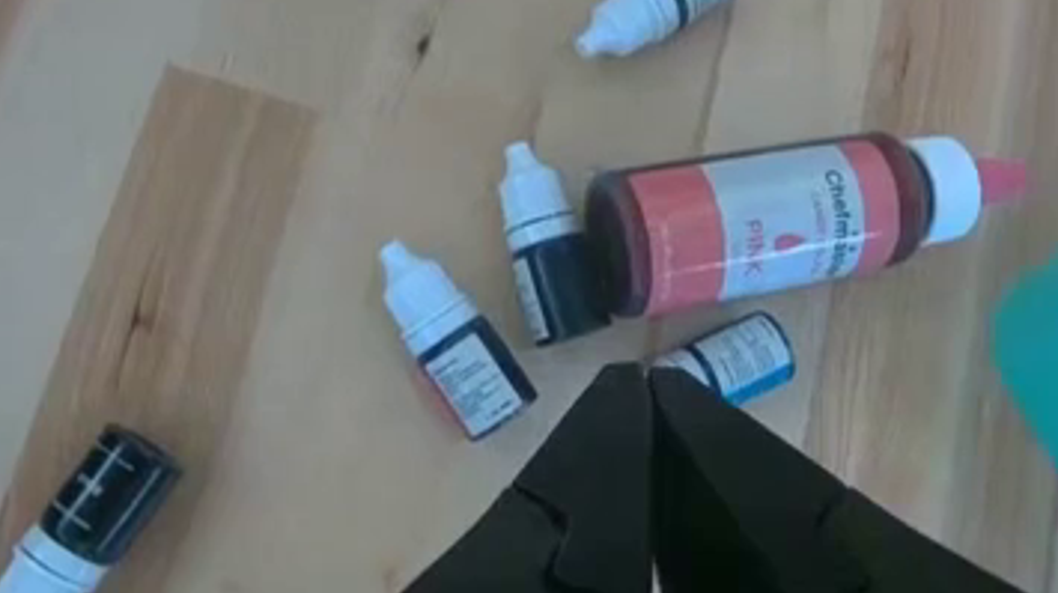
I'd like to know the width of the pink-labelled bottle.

Around 3.3 cm, I'd say.

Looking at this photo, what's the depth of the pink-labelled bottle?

It's roughly 21.8 cm from the lens.

